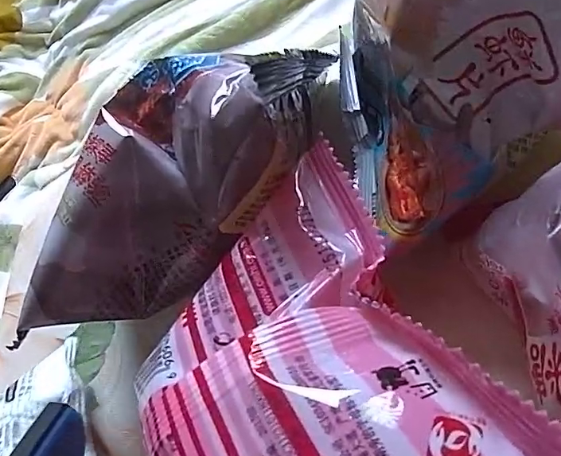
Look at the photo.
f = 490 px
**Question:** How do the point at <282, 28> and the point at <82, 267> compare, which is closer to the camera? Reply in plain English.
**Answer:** Between the point at <282, 28> and the point at <82, 267>, the lens is nearest to the point at <82, 267>.

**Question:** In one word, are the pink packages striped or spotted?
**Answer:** Striped

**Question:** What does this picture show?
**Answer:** Several shiny snack-style packages, including pink striped ones and a dark one, lie in a pile on patterned fabric.

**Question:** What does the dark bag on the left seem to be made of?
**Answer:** It seems to be made of thin, shiny plastic film.

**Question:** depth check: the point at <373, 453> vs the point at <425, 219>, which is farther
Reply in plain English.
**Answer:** In this photo, of the point at <373, 453> and the point at <425, 219>, the more distant one is the point at <425, 219>.

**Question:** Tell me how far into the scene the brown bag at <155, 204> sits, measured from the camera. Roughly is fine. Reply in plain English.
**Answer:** The photo places the brown bag at <155, 204> at a depth of 14 cm.

